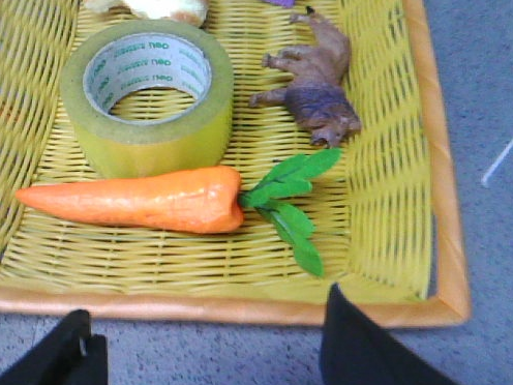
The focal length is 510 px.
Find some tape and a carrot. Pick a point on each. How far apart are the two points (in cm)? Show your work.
Tape: at (136, 55), depth: about 35.4 cm
Carrot: at (195, 200), depth: about 29.0 cm
Gap in the image plane: about 10.9 cm
Depth gap = 35.4 - 29.0 = 6.4 cm
Total distance = sqrt(gap in the image plane^2 + depth gap^2) = sqrt(10.9^2 + 6.4^2) = 12.6 cm
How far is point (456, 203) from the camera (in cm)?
26.7
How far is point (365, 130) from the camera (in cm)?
34.2
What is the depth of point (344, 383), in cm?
9.9
